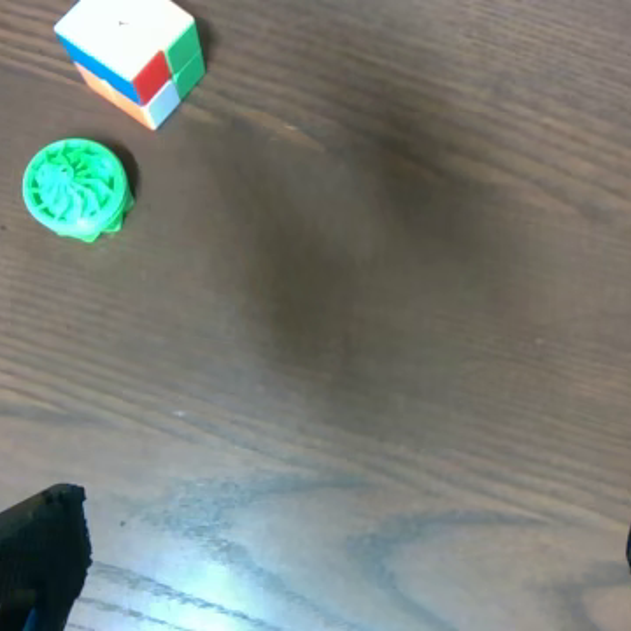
Query: Moving your eyes downward from the top of the picture, which do you hit first: the colourful cube located at (130,37) or the green round toy?
Result: the colourful cube
Query: Relative to the colourful cube located at (130,37), is steering to the right a move away from or toward it?
Result: away from
Query: Would taping a card over the left half of the image leave the colourful cube located at (130,37) mostly uncovered?
Result: no
Query: Is the strip of image to the left of the green round toy wider than the strip to its right?
Result: no
